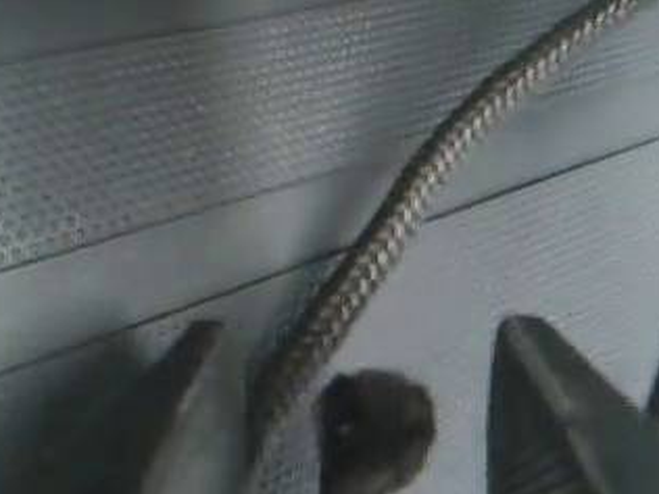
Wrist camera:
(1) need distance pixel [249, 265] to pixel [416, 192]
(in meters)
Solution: 0.028 m
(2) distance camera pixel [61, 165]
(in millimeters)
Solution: 137 mm
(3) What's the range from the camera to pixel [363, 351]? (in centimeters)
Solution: 16.2 cm
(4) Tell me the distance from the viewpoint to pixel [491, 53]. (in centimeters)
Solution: 18.7 cm
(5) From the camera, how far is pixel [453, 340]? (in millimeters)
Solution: 173 mm
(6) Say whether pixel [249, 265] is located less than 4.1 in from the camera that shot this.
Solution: no
